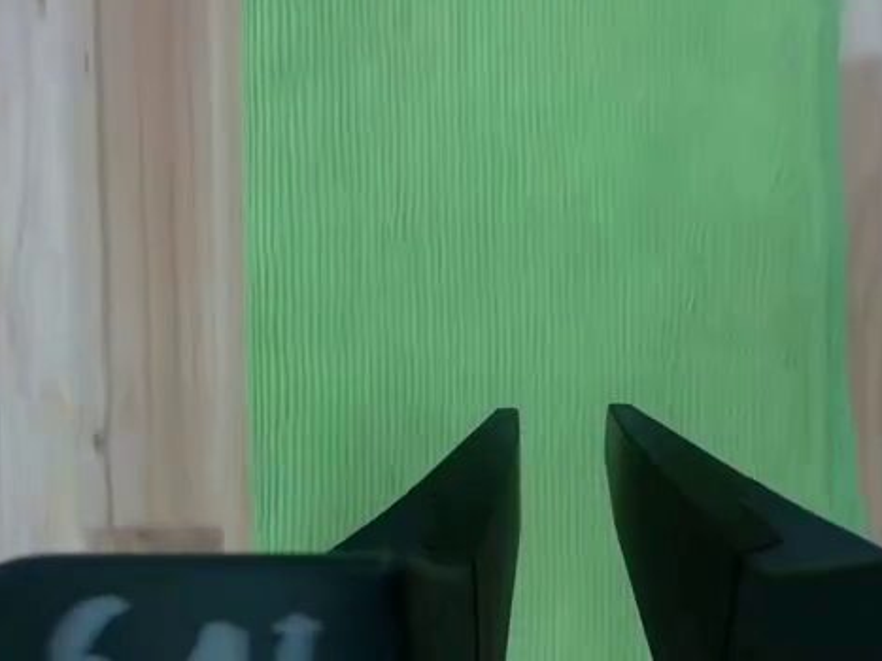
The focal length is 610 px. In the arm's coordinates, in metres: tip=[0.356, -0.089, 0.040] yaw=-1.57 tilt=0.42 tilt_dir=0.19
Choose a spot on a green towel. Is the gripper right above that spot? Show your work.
Green towel: pixel (544, 161)
Where the gripper would land: (558, 411)
Error right in the picture ≈ -0.003 m
Error up in the picture ≈ 0.067 m
Picture right, in the arm's axes = (cos(yaw), sin(yaw)) = (cos(-1.57), sin(-1.57)) = (0.001, -1.000)
Picture up, in the arm's axes = (-sin(yaw), cos(yaw)) = (1.000, 0.001)
Move = error right · picture right + error up · picture up = -0.003 · (0.001, -1.000) + 0.067 · (1.000, 0.001) = (0.067, 0.003) m
Goal = tip + move = (0.356, -0.089) + (0.067, 0.003) = (0.423, -0.086) m
Length of the move = √(0.067² + 0.003²) = 0.067 m
Lined up (within 0.02 m)? 0.067 ≥ 0.02, so no
